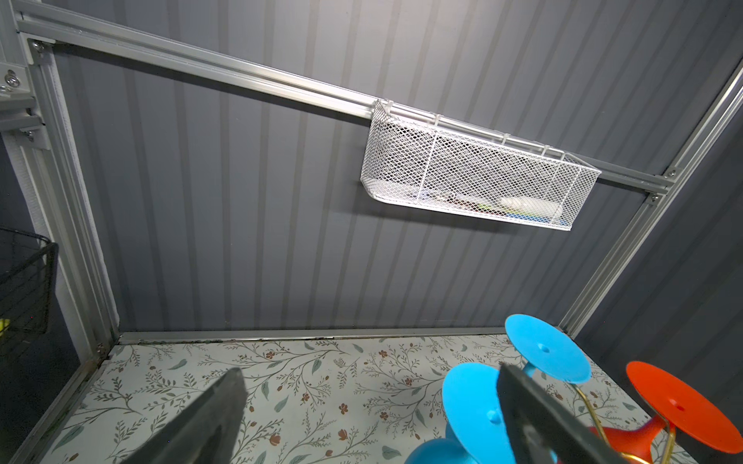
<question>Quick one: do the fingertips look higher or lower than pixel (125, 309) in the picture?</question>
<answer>lower</answer>
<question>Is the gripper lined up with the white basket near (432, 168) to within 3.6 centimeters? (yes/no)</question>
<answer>no</answer>
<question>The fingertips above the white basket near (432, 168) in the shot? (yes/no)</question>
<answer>no</answer>
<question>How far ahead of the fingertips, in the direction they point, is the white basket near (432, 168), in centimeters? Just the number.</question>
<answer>29.7</answer>
